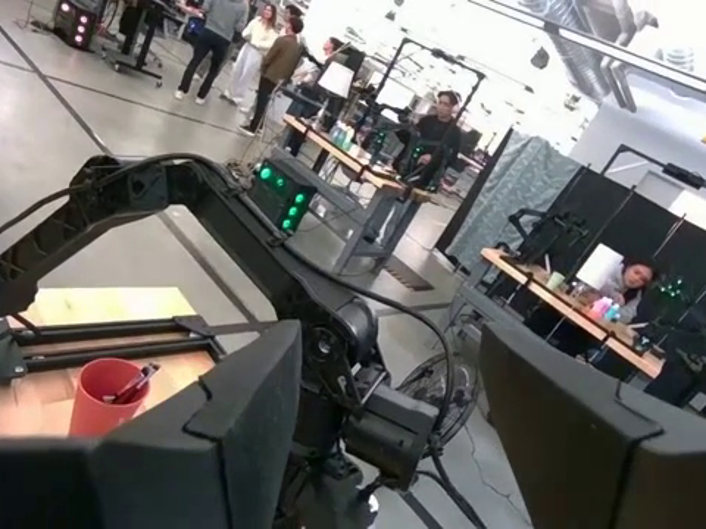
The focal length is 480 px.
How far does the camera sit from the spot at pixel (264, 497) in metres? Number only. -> 0.08
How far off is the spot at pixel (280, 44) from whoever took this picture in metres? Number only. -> 4.70
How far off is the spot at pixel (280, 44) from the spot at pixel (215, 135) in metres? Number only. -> 1.23
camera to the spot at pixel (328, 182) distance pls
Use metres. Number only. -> 3.94
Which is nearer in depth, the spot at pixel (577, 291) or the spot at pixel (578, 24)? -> spot at pixel (577, 291)
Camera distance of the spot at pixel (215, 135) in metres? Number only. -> 5.25
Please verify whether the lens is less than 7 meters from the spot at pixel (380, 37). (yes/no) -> Yes
